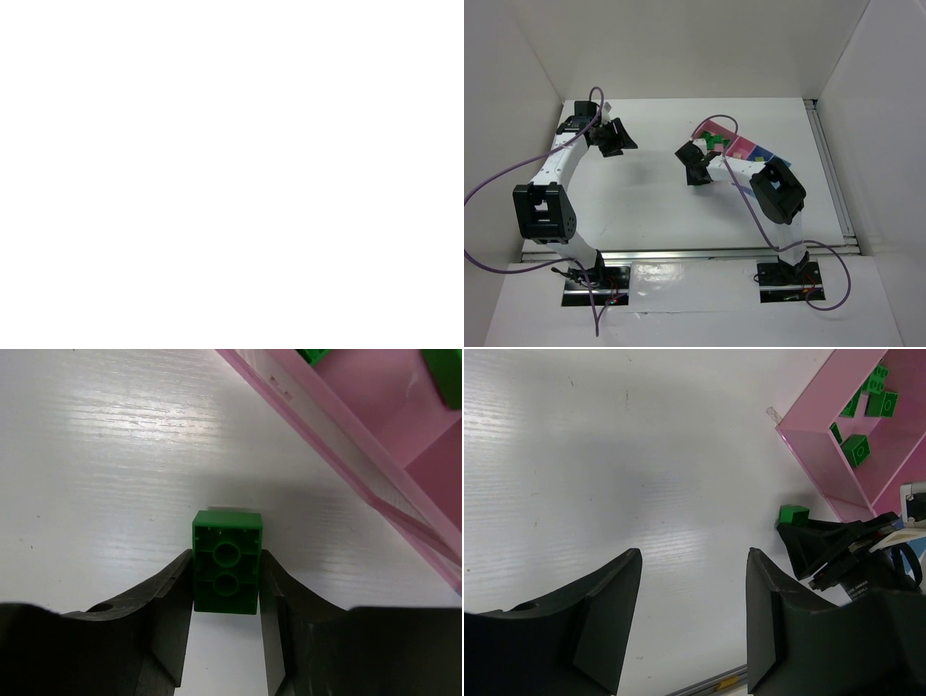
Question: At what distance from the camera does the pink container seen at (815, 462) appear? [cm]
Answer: It's roughly 35.3cm from the lens.

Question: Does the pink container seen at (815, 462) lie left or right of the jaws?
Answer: For the pink container seen at (815, 462), it's right.

